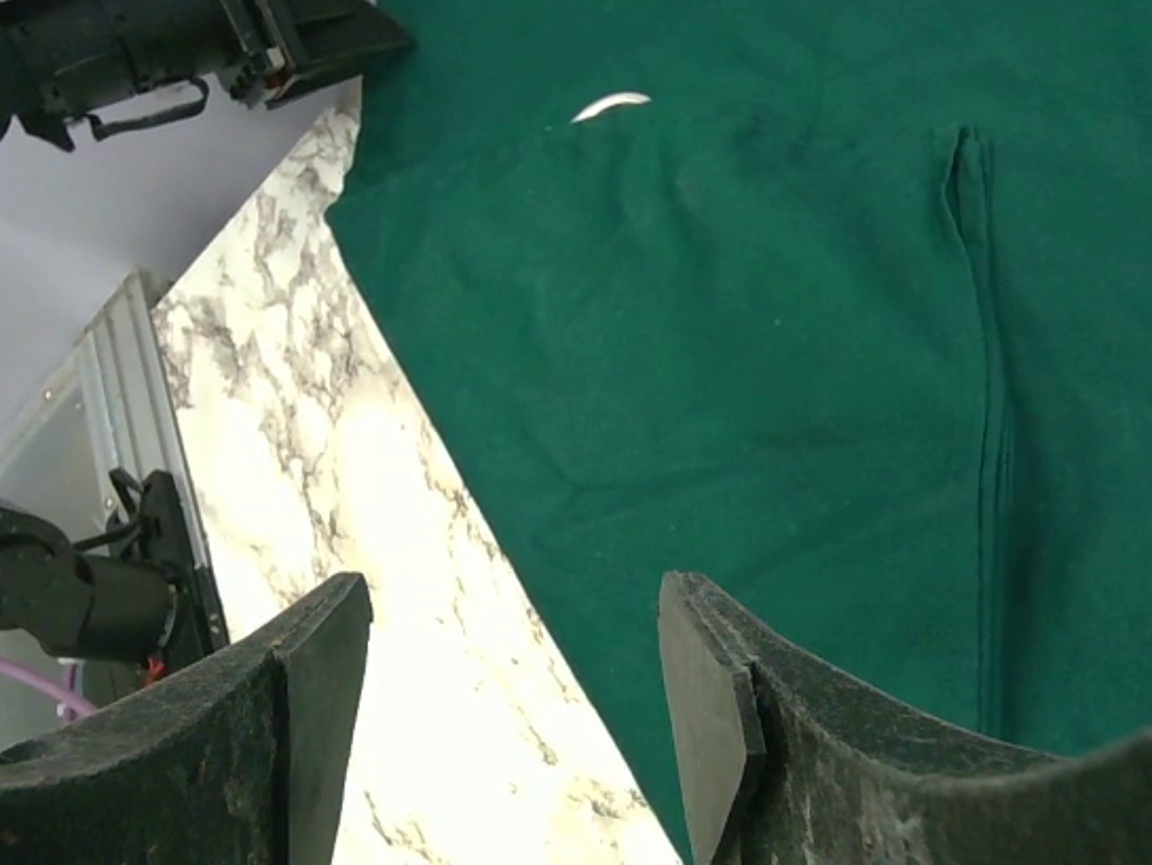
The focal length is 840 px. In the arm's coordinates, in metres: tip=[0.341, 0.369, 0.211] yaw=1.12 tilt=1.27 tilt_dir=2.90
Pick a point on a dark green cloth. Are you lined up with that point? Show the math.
Dark green cloth: pixel (840, 330)
Going straight down, the gripper lands at: (812, 676)
Offset right in the image ≈ 0.035 m
Offset up in the image ≈ 0.106 m
Image right, in the arm's axes = (cos(yaw), sin(yaw)) = (cos(1.12), sin(1.12)) = (0.436, 0.900)
Image up, in the arm's axes = (-sin(yaw), cos(yaw)) = (-0.900, 0.436)
Move = offset right * image right + offset up * image up = 0.035 * (0.436, 0.900) + 0.106 * (-0.900, 0.436) = (-0.080, 0.078) m
Goal = tip + move = (0.341, 0.369) + (-0.080, 0.078) = (0.261, 0.447) m
Distance to move = sqrt((-0.080)^2 + 0.078^2) = 0.112 m
Lined up (within 0.02 m)? 0.112 >= 0.02, so no
